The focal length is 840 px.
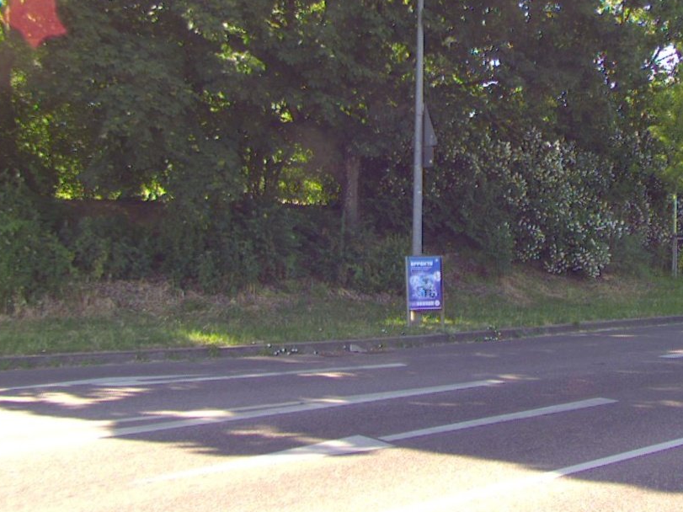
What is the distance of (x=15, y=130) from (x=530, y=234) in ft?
39.4

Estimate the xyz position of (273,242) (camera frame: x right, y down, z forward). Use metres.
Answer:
(-1.28, -0.24, 15.94)

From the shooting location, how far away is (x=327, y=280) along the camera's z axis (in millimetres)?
16540

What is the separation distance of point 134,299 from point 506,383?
7293mm

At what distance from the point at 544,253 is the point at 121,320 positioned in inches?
461

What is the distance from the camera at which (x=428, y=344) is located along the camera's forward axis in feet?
42.2

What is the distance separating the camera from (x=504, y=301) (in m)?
17.4

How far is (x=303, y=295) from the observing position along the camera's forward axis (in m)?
15.7

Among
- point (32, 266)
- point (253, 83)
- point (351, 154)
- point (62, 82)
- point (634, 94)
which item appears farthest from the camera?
point (634, 94)

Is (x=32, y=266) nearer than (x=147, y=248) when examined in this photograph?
Yes

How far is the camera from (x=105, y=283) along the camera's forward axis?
14503 millimetres

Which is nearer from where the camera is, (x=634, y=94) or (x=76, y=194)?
(x=76, y=194)

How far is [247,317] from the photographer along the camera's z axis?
1413 cm

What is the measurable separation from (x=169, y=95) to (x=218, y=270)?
3436 millimetres

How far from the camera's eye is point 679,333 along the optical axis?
45.8 ft

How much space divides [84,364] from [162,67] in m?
4.79

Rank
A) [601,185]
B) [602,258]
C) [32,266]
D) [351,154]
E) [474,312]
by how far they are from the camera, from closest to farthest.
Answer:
[32,266]
[474,312]
[351,154]
[602,258]
[601,185]

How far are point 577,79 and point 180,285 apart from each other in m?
8.20

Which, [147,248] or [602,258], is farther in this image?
[602,258]

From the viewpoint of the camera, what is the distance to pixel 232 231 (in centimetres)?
1580

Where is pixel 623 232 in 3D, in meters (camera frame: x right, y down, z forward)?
(7.10, -0.56, 20.67)

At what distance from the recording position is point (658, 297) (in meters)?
19.2

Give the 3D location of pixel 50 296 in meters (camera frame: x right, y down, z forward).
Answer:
(-4.64, 0.62, 13.60)
